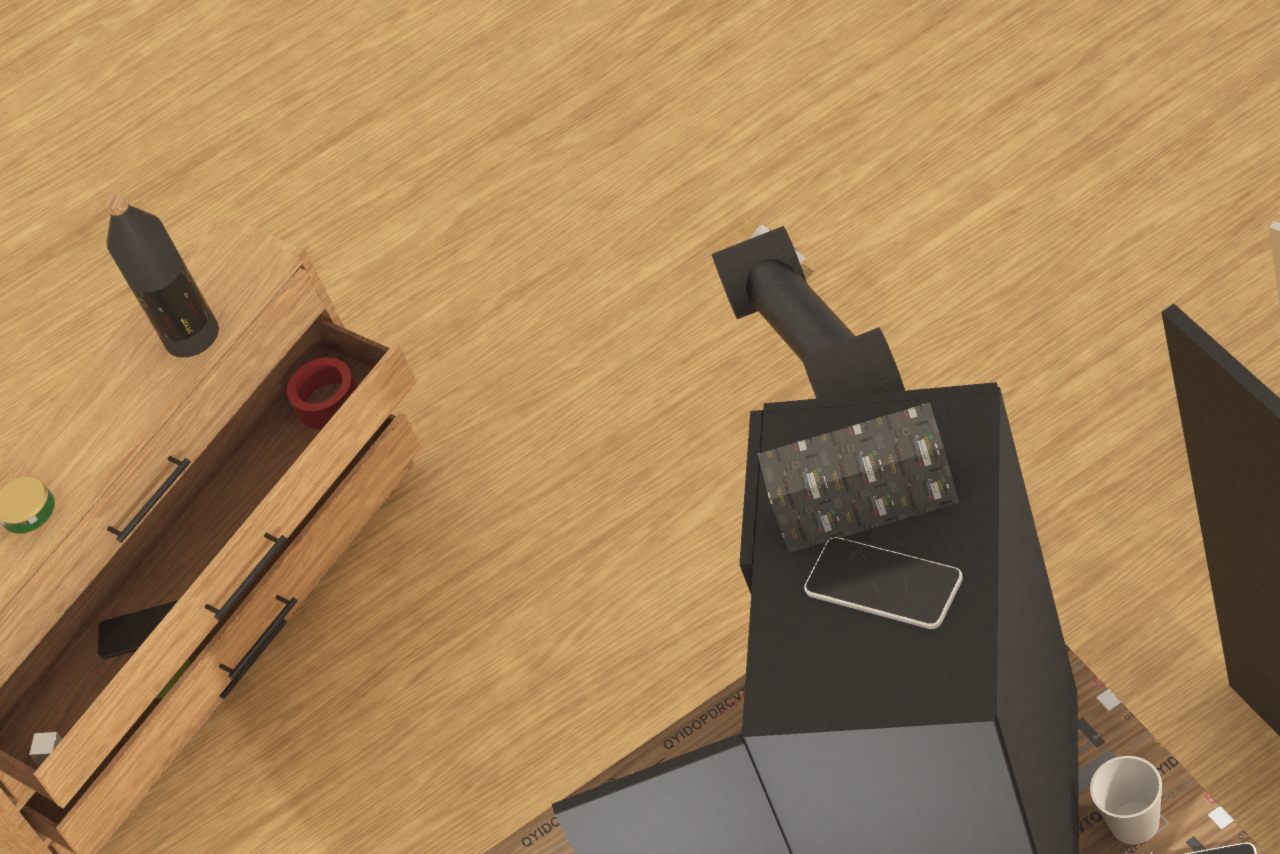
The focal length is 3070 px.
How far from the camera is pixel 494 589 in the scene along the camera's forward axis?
4.92 metres

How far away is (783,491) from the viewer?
3066mm

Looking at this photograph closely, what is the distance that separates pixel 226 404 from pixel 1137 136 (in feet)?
5.31

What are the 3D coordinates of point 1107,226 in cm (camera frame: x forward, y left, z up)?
(506.7, -77.2, 33.1)

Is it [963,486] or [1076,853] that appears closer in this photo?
[963,486]

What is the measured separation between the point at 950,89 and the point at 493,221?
32.86 inches

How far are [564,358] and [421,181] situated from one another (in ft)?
1.78

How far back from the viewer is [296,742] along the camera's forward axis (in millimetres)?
4837

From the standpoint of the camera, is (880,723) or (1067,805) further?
(1067,805)

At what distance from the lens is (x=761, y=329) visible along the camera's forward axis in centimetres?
511.7

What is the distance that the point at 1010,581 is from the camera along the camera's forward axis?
314.4cm

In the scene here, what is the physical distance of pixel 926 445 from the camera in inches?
120.33

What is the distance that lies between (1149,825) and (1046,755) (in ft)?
0.80

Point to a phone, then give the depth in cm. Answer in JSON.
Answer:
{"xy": [883, 582], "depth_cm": 307.6}

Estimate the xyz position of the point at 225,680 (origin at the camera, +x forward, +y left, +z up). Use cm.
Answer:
(477.1, 64.5, -39.4)

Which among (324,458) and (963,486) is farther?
(324,458)

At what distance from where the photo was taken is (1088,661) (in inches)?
179.79

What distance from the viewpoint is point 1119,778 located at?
3.52 meters
